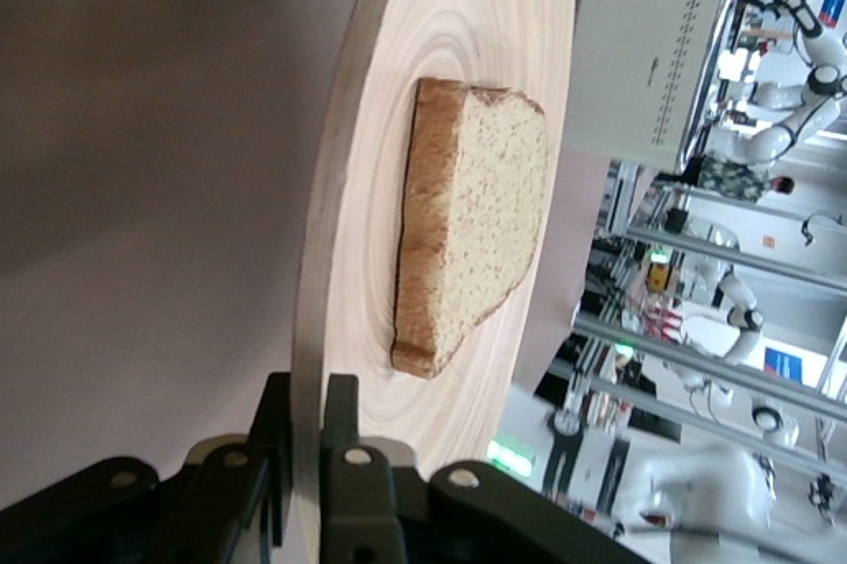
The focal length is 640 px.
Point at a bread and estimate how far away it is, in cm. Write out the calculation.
Position in the image: (464, 224)
Opposite edges: (458, 351), (487, 88)
Size in pixels = sqrt((487 - 458)^2 + (351 - 88)^2) = 265 px
True size ≈ 10.5 cm
Distance from the camera = focal length * true size / size in pixels = 640 * 10.5 / 265 = 25.4 cm
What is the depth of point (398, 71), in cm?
20.3
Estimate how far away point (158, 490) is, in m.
0.114
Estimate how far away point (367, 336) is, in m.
0.220
